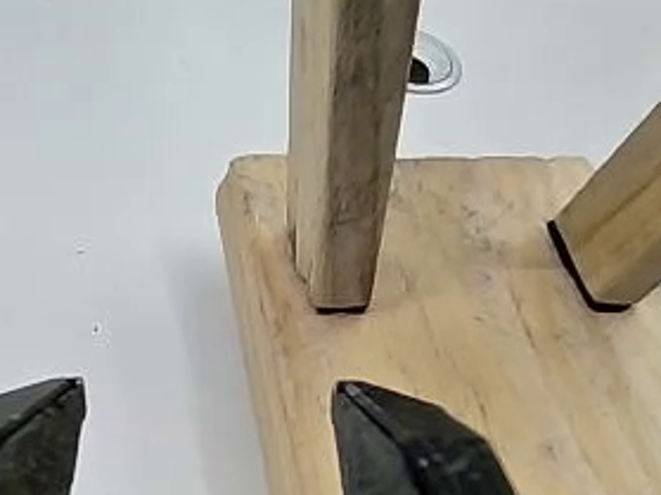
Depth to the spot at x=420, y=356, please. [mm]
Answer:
200 mm
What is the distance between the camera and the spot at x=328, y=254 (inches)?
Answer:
7.4 in
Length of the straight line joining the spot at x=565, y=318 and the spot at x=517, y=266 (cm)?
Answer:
2.2 cm
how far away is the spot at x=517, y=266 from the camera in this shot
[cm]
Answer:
23.4 cm
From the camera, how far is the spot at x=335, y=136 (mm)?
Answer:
166 mm
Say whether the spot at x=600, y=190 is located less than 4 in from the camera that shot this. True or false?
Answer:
false
